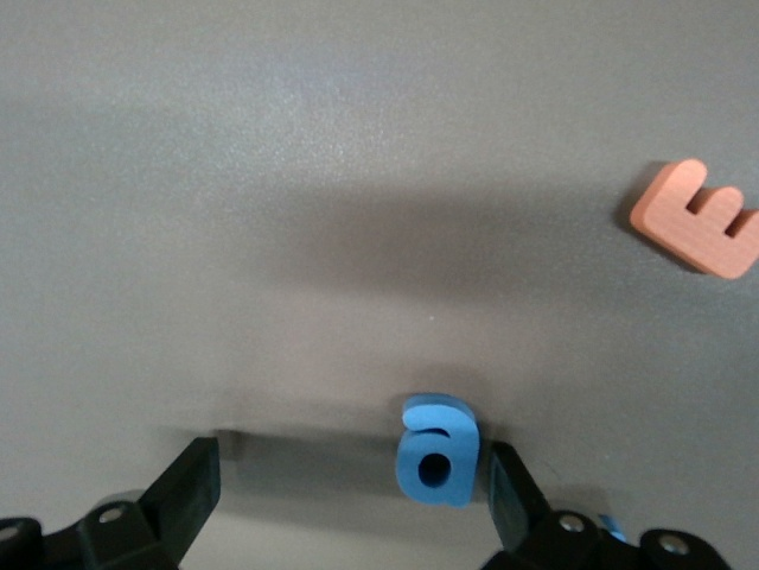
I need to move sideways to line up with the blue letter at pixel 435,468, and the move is 0.027 metres to the right.
